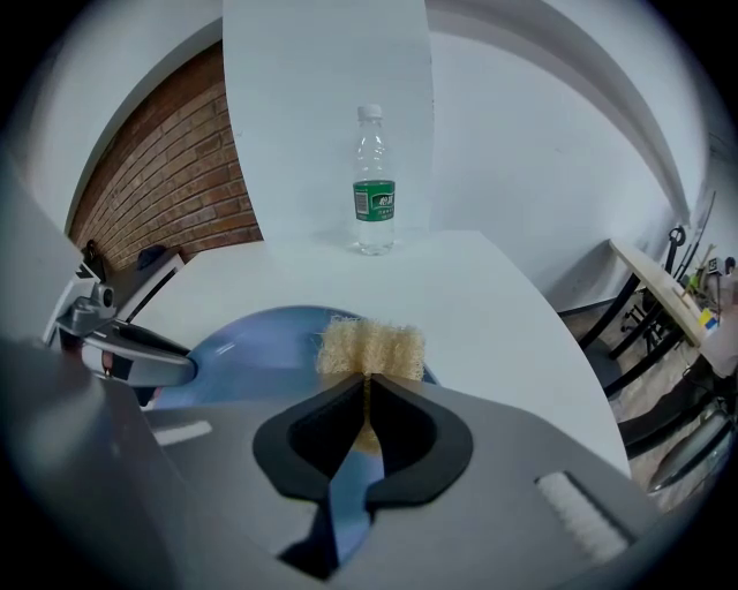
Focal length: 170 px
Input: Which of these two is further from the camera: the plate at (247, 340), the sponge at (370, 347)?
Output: the plate
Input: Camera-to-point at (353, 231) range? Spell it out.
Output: thirty-nine centimetres
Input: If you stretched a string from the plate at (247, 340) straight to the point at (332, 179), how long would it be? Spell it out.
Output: thirty-three centimetres
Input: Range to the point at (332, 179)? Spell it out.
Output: thirty-two centimetres
